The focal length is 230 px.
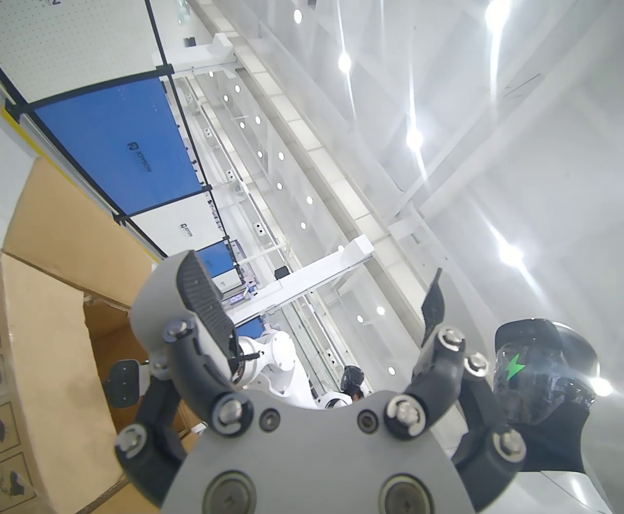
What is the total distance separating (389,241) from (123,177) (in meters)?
4.684

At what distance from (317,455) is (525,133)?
4.115 m

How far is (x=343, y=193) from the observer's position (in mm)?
5355

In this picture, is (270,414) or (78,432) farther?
(78,432)

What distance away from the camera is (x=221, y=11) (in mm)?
6161

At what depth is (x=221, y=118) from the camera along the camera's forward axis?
7737mm

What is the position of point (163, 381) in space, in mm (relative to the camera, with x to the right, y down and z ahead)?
(-54, 43, 77)

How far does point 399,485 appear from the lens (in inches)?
1.93

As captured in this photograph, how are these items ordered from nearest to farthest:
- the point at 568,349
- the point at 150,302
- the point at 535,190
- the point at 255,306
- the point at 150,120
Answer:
the point at 150,302, the point at 568,349, the point at 150,120, the point at 535,190, the point at 255,306

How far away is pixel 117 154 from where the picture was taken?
206.7 cm

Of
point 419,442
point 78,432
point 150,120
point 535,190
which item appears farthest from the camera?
point 535,190

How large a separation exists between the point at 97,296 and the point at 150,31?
2.145 metres

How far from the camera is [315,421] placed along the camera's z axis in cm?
5.8

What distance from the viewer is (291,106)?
227.64 inches

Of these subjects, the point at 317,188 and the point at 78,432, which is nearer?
the point at 78,432

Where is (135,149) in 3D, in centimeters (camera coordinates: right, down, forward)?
(-172.7, -101.1, 209.8)

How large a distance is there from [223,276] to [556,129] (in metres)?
5.761

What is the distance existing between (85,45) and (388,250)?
5094 millimetres

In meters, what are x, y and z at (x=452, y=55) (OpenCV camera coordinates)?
(1.822, -2.765, 2.971)

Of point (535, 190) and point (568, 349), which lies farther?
point (535, 190)

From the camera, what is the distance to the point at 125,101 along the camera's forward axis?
5.732 feet

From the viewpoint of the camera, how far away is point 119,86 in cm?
164.4

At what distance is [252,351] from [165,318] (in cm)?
34.3
